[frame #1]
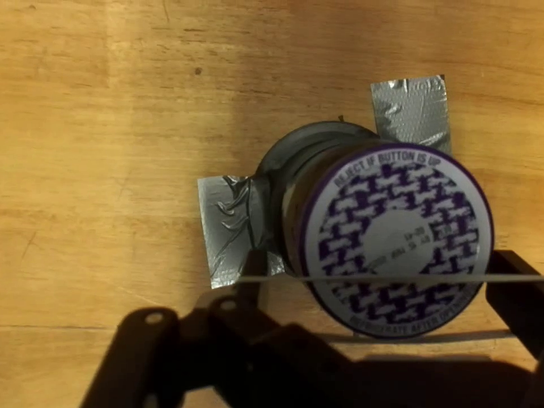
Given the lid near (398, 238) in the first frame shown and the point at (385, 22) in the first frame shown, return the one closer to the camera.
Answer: The lid near (398, 238) in the first frame shown.
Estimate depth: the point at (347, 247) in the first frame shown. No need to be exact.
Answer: Approximately 13 cm.
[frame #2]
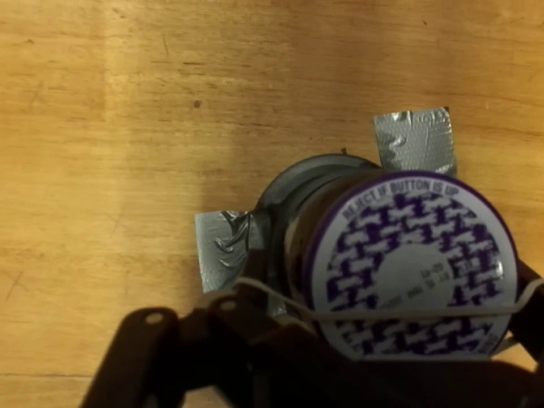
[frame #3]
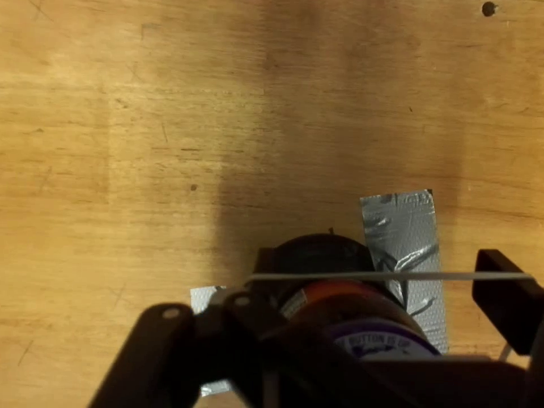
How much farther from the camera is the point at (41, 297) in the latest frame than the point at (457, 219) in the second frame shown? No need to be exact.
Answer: 15 cm.
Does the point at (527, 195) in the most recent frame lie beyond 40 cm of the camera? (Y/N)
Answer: N.
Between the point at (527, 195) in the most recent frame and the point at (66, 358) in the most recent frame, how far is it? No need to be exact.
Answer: Approximately 32 cm.
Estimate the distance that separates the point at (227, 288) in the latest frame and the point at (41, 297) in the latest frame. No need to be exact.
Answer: Approximately 12 cm.
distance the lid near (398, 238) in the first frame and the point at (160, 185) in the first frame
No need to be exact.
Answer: Approximately 17 cm.
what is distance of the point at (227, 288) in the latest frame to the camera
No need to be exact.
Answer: Approximately 27 cm.
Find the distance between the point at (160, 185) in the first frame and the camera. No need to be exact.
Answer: Approximately 26 cm.
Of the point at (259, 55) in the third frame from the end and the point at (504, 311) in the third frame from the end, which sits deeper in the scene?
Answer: The point at (259, 55) in the third frame from the end.
